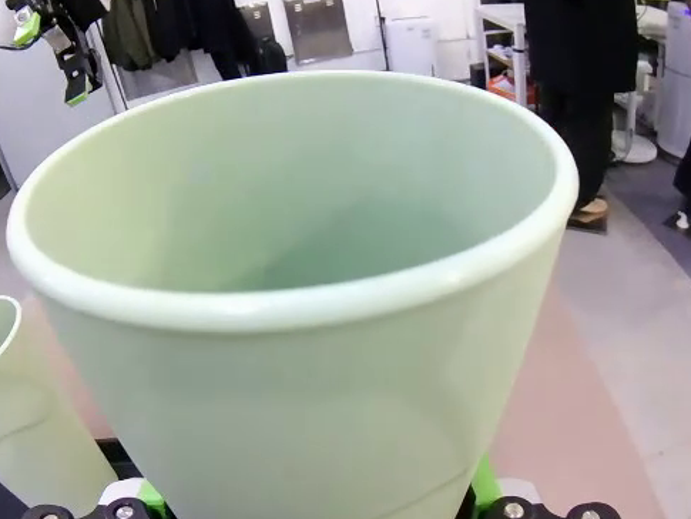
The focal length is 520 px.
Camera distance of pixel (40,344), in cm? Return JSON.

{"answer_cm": 48.0}

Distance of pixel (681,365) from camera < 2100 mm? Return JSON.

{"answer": true}

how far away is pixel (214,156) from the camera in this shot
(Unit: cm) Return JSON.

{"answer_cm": 10.5}

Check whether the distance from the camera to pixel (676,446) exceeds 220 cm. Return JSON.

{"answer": false}

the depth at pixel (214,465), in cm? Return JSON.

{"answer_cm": 6.3}

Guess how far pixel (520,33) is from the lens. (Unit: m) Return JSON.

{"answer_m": 2.386}

